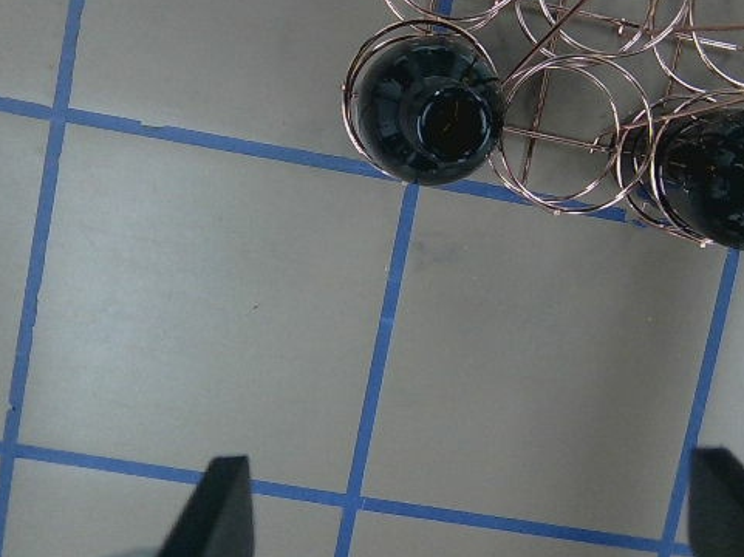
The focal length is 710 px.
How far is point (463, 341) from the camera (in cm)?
50.8
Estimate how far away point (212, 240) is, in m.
0.493
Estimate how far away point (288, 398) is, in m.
0.505
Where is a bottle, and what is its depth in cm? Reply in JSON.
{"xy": [430, 105], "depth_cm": 24.1}
